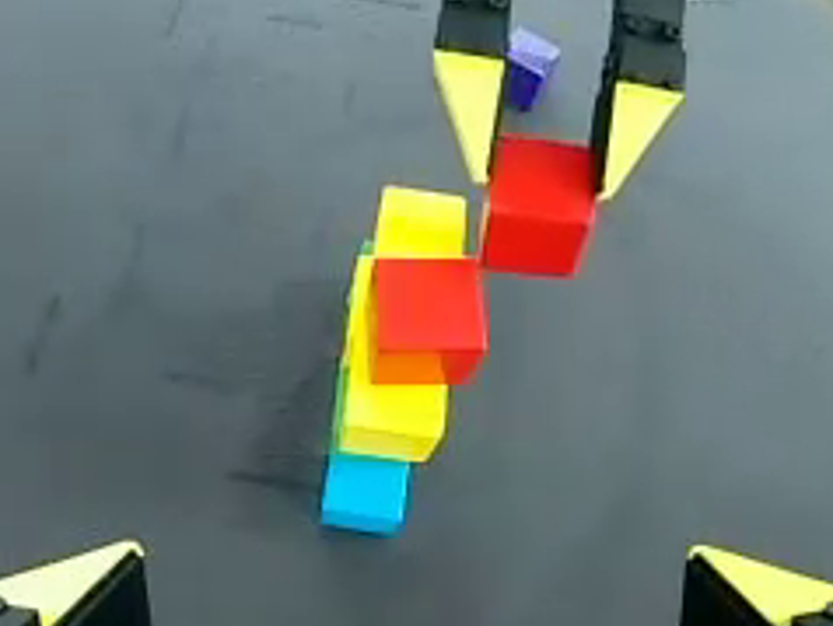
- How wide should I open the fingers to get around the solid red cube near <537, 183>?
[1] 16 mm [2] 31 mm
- [2]
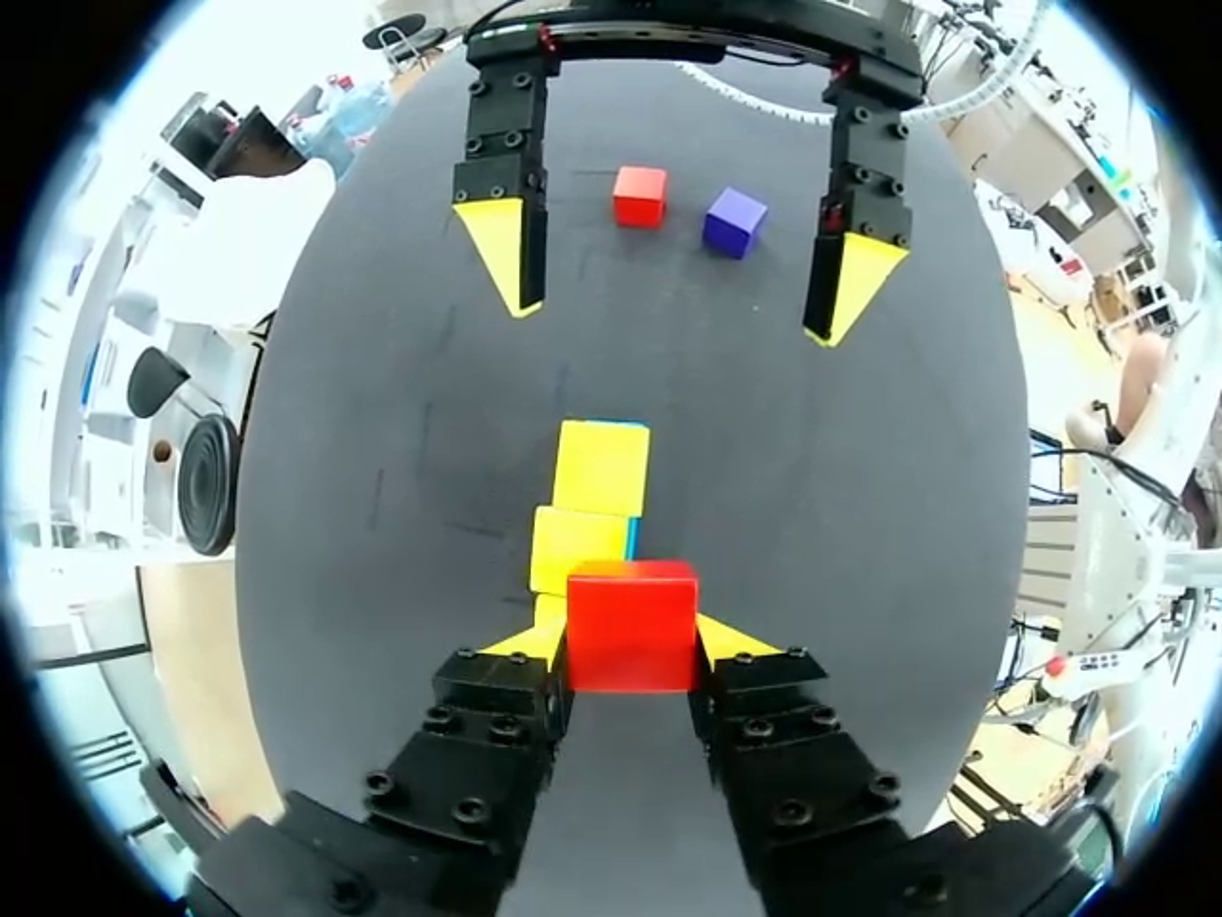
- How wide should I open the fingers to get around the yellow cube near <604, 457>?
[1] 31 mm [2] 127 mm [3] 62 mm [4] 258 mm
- [1]
